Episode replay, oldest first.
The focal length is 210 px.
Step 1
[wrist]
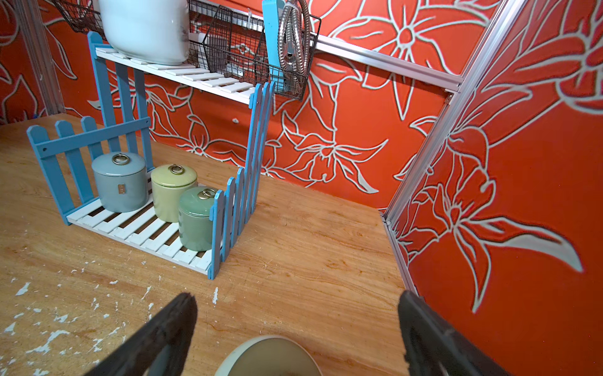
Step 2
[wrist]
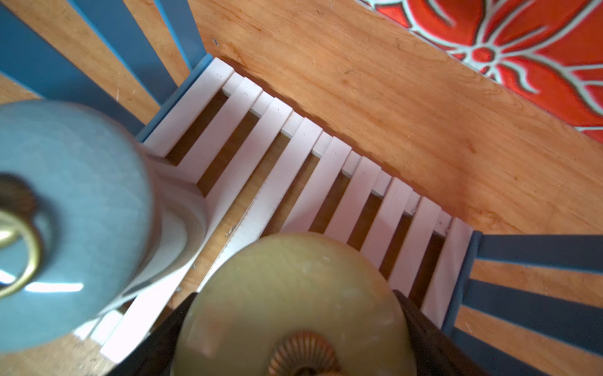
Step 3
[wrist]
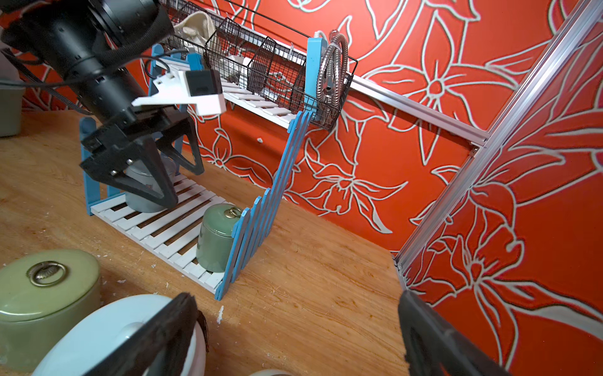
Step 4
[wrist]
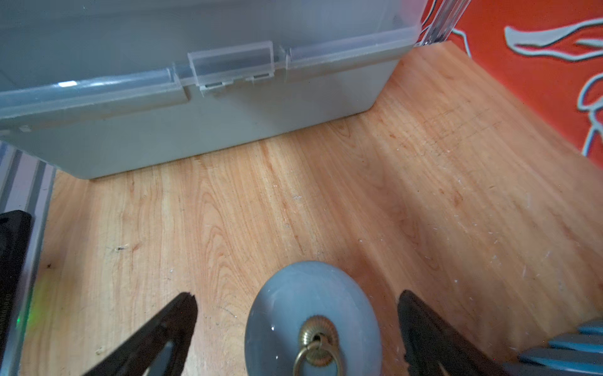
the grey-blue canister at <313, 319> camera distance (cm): 11.1
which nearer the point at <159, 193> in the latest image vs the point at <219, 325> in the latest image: point at <219, 325> in the latest image
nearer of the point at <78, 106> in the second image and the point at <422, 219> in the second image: point at <78, 106> in the second image
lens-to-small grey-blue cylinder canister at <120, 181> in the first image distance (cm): 37.8
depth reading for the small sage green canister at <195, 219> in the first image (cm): 34.7
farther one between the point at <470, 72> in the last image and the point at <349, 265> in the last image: point at <470, 72> in the last image
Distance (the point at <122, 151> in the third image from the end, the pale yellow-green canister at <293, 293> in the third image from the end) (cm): 7.6
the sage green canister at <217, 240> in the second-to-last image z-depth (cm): 34.0
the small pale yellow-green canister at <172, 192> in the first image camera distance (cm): 38.9
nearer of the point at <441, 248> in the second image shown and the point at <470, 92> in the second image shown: point at <441, 248> in the second image shown
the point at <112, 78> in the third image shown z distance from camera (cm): 23.1
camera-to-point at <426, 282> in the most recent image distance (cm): 22.2
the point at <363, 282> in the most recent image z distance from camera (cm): 21.8
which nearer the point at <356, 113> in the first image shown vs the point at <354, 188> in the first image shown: point at <356, 113> in the first image shown
